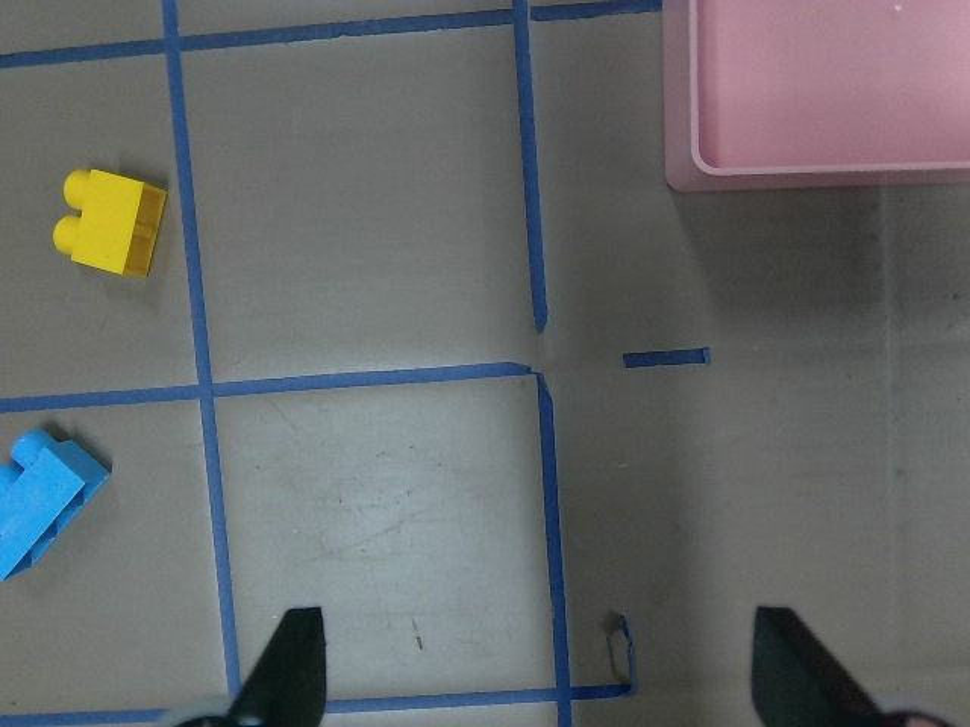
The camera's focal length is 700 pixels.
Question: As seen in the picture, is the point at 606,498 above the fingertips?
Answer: Yes.

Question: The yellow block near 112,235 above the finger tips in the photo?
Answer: Yes.

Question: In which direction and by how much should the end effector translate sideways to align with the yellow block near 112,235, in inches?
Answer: Looks like 10.3 inches to the left.

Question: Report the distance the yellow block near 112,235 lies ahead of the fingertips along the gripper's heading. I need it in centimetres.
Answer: 31.3 centimetres ahead.

